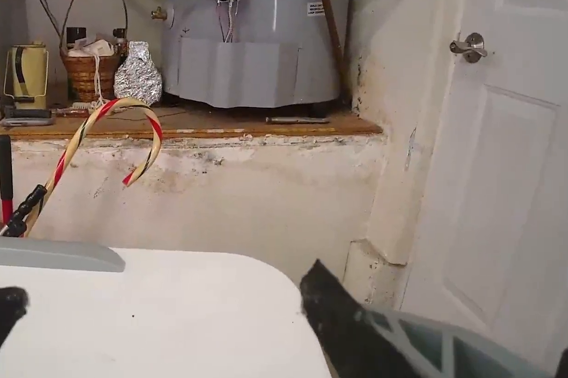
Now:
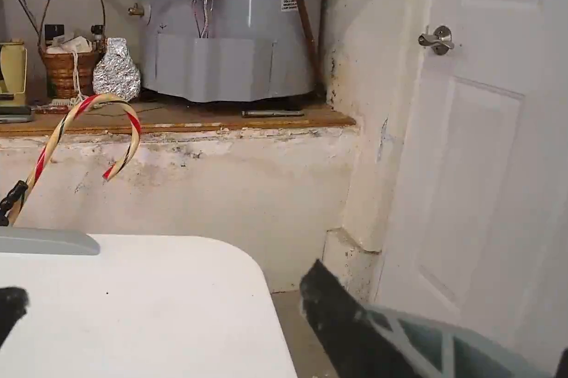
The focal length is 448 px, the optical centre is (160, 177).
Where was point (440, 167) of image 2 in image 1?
[470, 178]
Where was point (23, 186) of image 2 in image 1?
[41, 191]
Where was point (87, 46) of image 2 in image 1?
[109, 50]
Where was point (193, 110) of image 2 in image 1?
[215, 115]
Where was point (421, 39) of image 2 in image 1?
[453, 46]
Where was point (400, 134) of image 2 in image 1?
[429, 143]
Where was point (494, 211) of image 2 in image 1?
[526, 225]
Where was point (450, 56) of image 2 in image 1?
[482, 64]
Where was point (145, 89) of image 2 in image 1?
[166, 93]
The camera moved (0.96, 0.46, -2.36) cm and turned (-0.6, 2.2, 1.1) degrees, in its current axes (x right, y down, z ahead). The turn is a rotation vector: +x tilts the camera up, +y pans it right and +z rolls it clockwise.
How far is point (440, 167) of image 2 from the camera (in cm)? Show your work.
In image 1: (470, 178)
Lens distortion: too large to triangulate
Depth by eye: about 105.3 cm
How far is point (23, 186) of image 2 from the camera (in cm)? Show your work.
In image 1: (41, 191)
Lens distortion: small
Corrected for the turn = (41, 191) rotated by (0.6, -2.2, -1.1) degrees = (23, 189)
Parallax in y = 189 - 186 = 3 px, too small to triangulate
Depth by eye: about 100.4 cm
